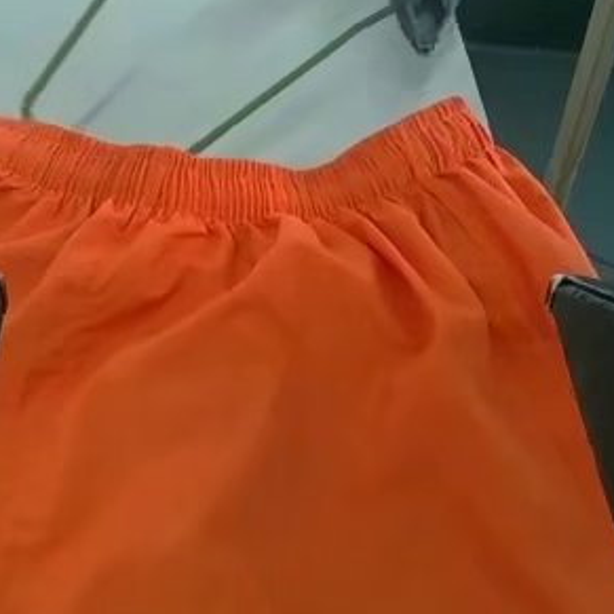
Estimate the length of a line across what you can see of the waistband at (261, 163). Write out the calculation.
Actual span ≈ 19.1 cm
Edges: (4, 174), (491, 154)
Span in the image = √((491 − 4)² + (174 − 154)²) = 487 px
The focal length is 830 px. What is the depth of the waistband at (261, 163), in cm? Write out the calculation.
Depth = focal length × actual span / span in the image = 830 × 19.1 / 487 = 32.6 cm
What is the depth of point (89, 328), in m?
0.292
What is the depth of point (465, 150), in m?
0.317
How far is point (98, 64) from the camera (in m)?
0.416
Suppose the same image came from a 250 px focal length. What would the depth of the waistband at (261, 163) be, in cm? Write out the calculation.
Depth = focal length × actual span / span in the image = 250 × 19.1 / 487 = 9.8 cm
